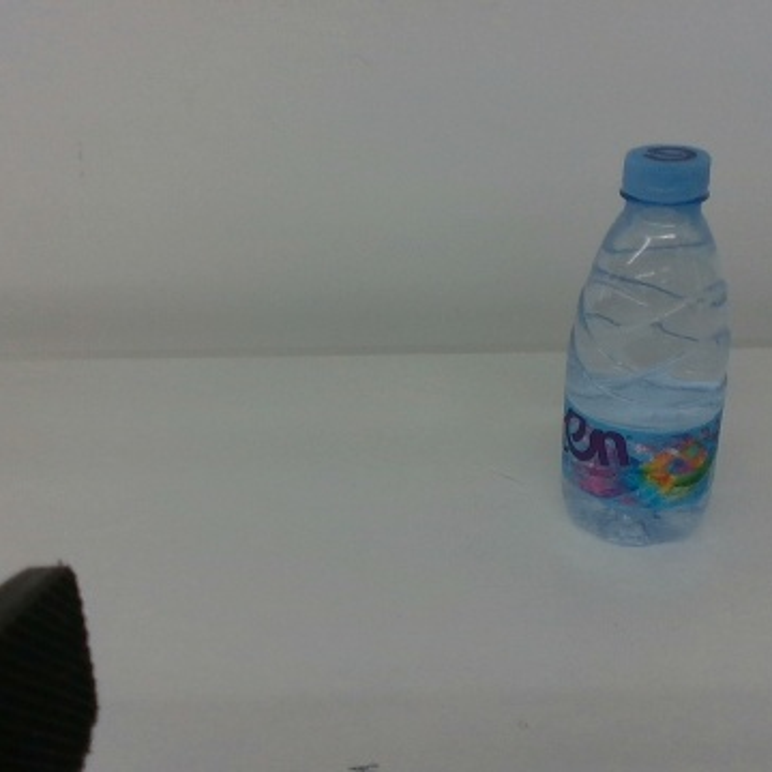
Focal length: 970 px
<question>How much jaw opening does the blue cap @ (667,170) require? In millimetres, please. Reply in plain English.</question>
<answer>From the image, the width of the blue cap @ (667,170) is estimated at 30 mm.</answer>
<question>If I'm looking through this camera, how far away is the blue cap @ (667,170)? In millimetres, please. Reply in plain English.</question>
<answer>The camera sees the blue cap @ (667,170) at a depth of 356 mm.</answer>
